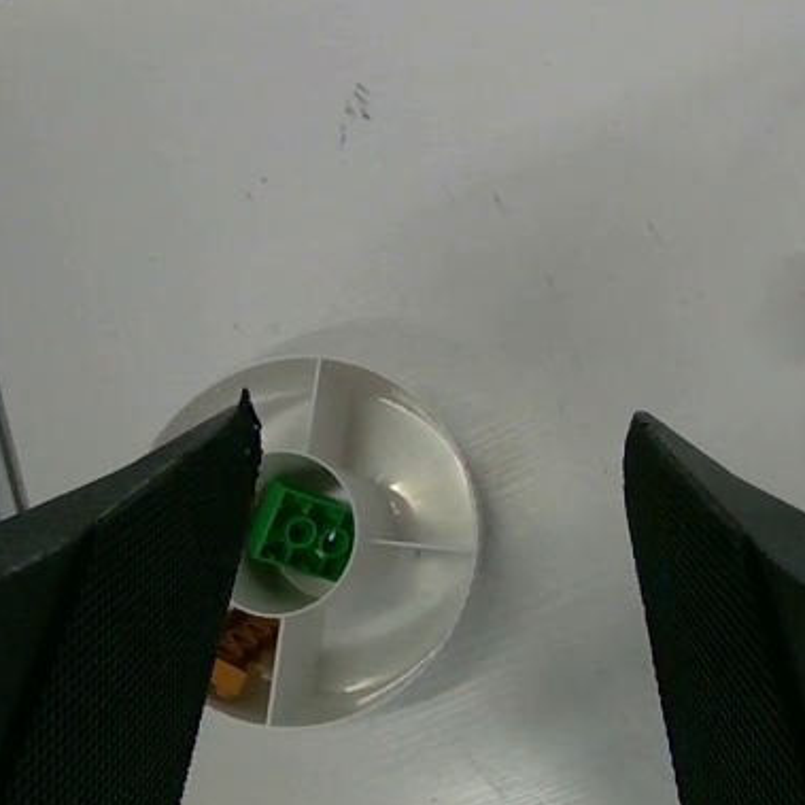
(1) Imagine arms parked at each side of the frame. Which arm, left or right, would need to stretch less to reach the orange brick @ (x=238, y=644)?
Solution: left
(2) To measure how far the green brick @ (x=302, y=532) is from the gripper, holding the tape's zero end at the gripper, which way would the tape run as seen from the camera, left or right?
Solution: left
